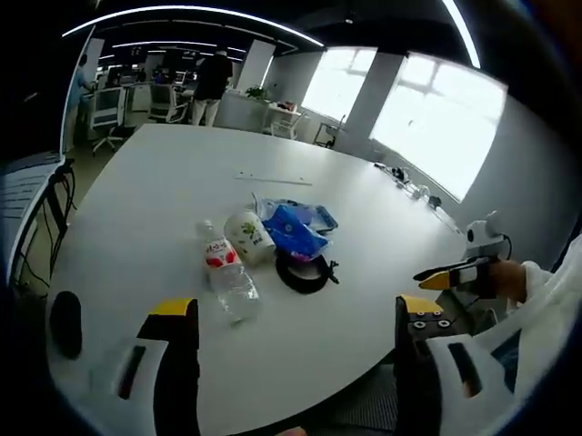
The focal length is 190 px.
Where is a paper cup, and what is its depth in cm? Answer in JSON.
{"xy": [245, 231], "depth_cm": 31.5}
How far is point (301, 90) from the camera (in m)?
4.091
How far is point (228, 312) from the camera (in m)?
0.241
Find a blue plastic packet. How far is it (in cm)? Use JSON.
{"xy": [294, 238], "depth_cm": 38.0}
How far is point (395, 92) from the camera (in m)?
2.237
